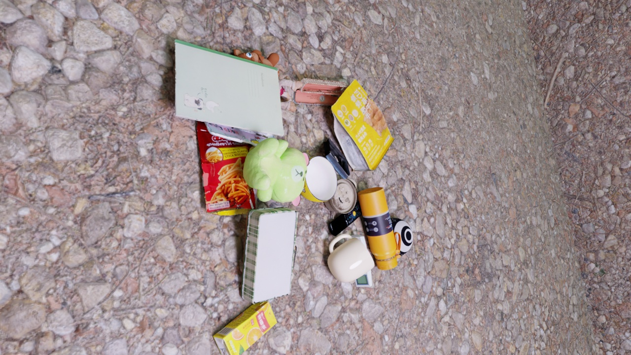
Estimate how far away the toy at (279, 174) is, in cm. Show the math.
Edge pixels: (242, 168), (307, 168)
True size ≈ 14.5 cm
Size in pixels = 307 − 242 = 65 px
Focal length ≈ 450 px
Distance = focal length × true size / size in pixels = 450 × 14.5 / 65 = 100.4 cm
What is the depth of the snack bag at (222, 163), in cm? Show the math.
Edge pixels: (203, 122), (214, 214)
True size ≈ 20.6 cm
Size in pixels = √((214 − 203)² + (214 − 122)²) = 93 px
Distance = focal length × true size / size in pixels = 450 × 20.6 / 93 = 99.7 cm
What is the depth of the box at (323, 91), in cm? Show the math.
Edge pixels: (295, 90), (341, 94)
True size ≈ 12.9 cm
Size in pixels = √((341 − 295)² + (94 − 90)²) = 46 px
Distance = focal length × true size / size in pixels = 450 × 12.9 / 46 = 126.2 cm
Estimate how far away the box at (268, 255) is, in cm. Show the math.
Edge pixels: (273, 208), (265, 301)
True size ≈ 20.6 cm
Size in pixels = √((273 − 265)² + (301 − 208)²) = 93 px
Distance = focal length × true size / size in pixels = 450 × 20.6 / 93 = 99.7 cm
